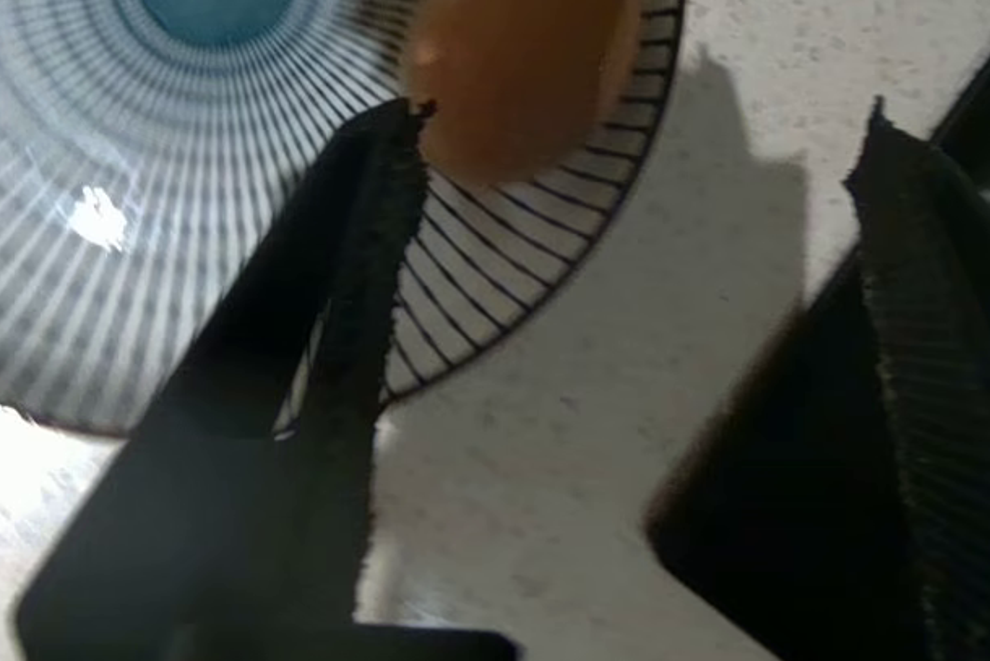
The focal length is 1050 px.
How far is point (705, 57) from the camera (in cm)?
24.9
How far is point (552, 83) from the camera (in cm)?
17.4
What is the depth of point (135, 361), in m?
0.196
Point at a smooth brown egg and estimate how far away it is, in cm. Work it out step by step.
Pixel: (529, 13)
Edge pixels: (404, 73), (638, 19)
Apparent span = sqrt((638 - 404)**2 + (73 - 19)**2) = 240 px
True span ~ 4.1 cm
Depth = focal length * true span / apparent span = 1050 * 4.1 / 240 = 17.9 cm
